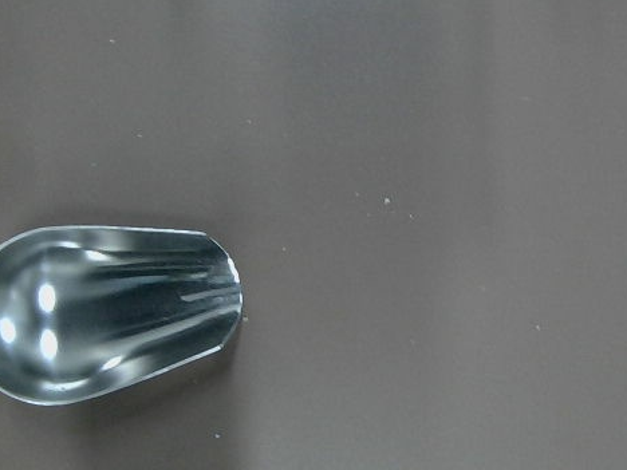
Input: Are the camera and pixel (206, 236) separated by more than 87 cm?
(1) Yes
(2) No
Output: (2) No
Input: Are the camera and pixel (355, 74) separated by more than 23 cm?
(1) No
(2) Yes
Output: (2) Yes
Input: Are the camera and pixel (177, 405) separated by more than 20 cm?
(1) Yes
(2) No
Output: (1) Yes
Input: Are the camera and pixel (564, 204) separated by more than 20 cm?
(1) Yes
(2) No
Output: (1) Yes
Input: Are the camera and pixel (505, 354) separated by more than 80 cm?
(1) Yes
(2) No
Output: (2) No
